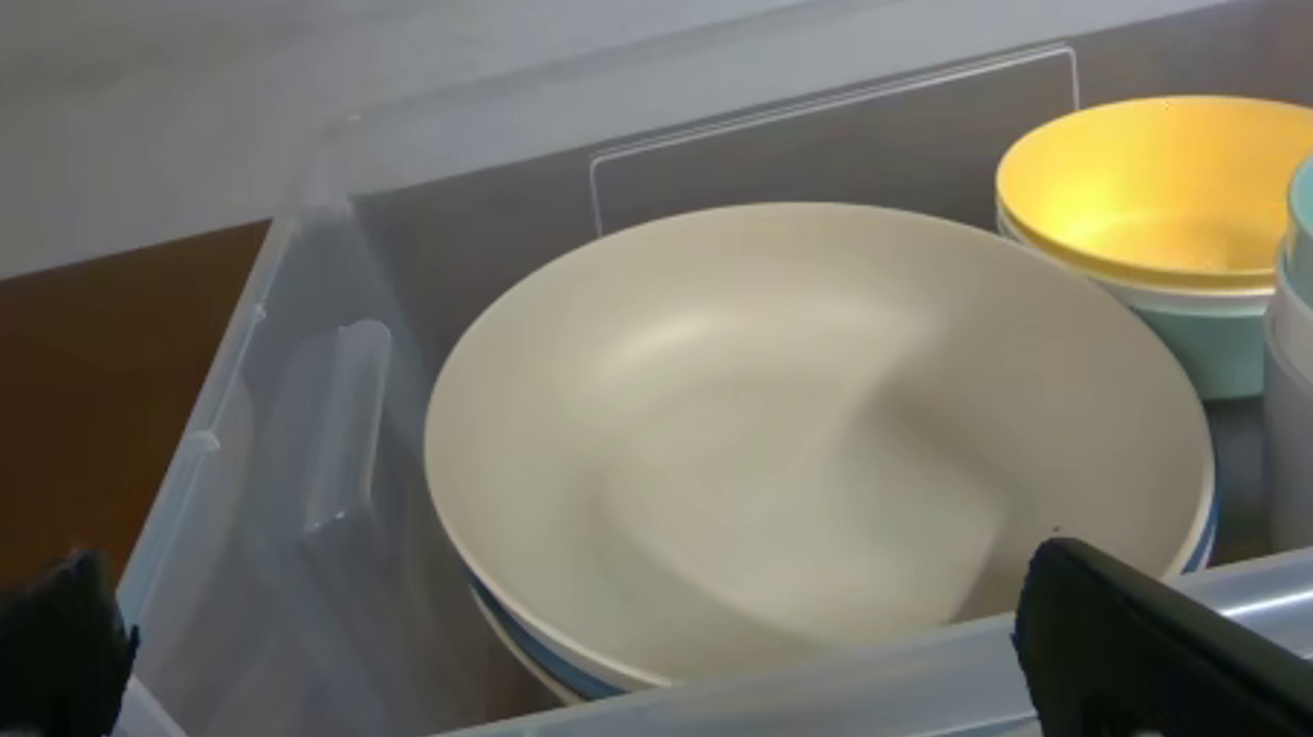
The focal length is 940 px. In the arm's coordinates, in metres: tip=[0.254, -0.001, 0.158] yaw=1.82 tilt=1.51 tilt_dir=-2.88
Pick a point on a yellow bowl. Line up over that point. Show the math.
Yellow bowl: pixel (1140, 186)
Where the gripper would land: below the picture
Offset right in the picture ≈ 0.199 m
Offset up in the picture ≈ 0.266 m
Picture right, in the arm's axes = (cos(yaw), sin(yaw)) = (cos(1.82), sin(1.82)) = (-0.247, 0.969)
Picture up, in the arm's axes = (-sin(yaw), cos(yaw)) = (-0.969, -0.247)
Move = offset right * picture right + offset up * picture up = 0.199 * (-0.247, 0.969) + 0.266 * (-0.969, -0.247) = (-0.307, 0.127) m
Target = tip + move = (0.254, -0.001) + (-0.307, 0.127) = (-0.053, 0.126) m
Length of the move = sqrt((-0.307)^2 + 0.127^2) = 0.332 m
Lined up before the move (within 0.02 m)? 0.332 >= 0.02, so no
